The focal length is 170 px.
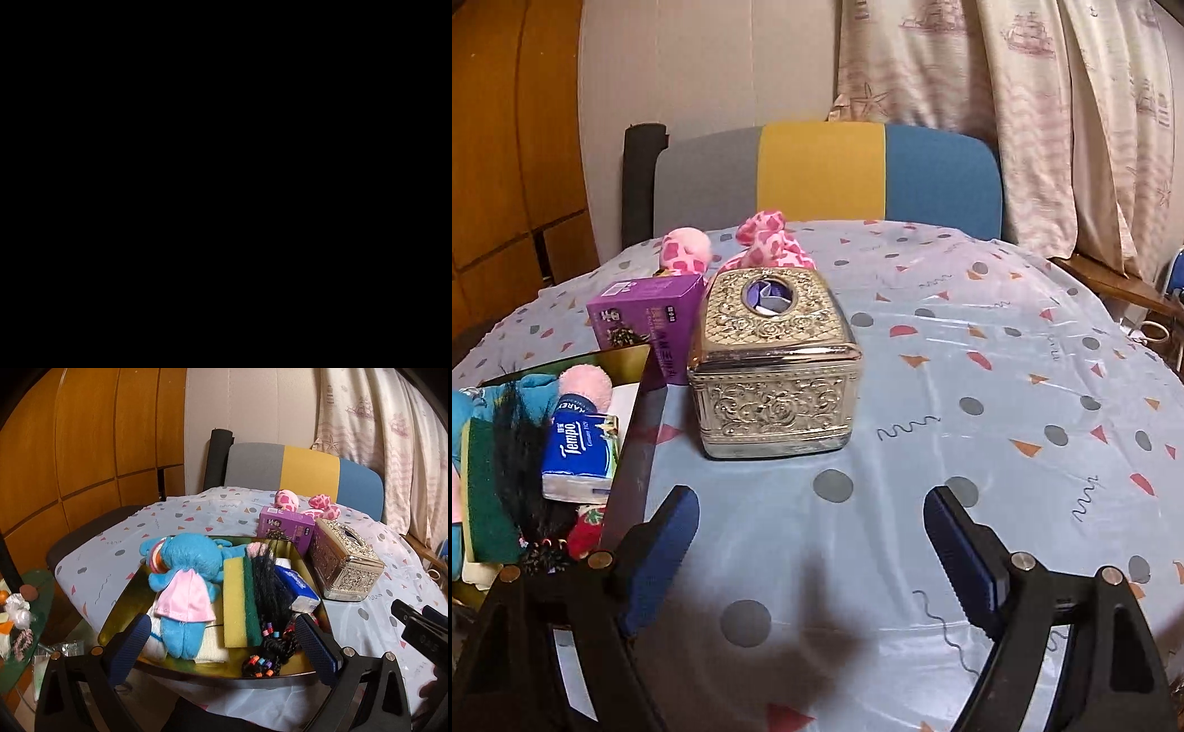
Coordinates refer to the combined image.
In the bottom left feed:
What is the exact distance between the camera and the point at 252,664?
166mm

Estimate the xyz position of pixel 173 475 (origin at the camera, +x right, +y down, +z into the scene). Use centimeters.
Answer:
(-41.4, -74.6, 127.7)

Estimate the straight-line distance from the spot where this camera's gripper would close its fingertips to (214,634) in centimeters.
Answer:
7.8

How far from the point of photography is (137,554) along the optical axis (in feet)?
1.318

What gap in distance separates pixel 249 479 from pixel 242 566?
1.013 m

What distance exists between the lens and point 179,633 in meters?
0.165

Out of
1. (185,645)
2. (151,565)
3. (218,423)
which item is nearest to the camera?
(185,645)

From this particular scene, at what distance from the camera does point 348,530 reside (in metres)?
0.308

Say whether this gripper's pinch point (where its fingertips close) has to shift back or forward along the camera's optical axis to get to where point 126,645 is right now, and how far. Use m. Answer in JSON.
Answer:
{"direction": "back", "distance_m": 0.060}

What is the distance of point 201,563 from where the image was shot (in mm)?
200

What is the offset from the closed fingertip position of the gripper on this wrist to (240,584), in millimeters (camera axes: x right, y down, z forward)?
(20, -13, 55)

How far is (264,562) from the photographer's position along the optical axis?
21.0 centimetres

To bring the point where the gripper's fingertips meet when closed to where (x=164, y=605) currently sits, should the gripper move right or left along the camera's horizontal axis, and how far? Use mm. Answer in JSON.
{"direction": "left", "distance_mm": 61}

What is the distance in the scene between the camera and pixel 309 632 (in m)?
0.085

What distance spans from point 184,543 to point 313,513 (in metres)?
0.398

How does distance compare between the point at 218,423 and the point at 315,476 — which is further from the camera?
the point at 218,423

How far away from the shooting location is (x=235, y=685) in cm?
15.6

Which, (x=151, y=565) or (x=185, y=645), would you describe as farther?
(x=151, y=565)

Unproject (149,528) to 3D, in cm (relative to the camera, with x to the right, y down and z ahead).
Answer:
(-24.4, -12.0, 53.1)

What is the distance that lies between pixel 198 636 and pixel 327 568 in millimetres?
252

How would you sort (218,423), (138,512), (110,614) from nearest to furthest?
(110,614)
(138,512)
(218,423)

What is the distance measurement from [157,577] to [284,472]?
1.053 metres

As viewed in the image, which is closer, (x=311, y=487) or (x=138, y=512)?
(x=138, y=512)

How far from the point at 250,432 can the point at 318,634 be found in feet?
4.777

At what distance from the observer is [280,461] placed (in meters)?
0.911

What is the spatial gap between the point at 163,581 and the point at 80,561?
395 millimetres

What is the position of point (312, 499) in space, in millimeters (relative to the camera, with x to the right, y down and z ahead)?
(260, -189, 425)
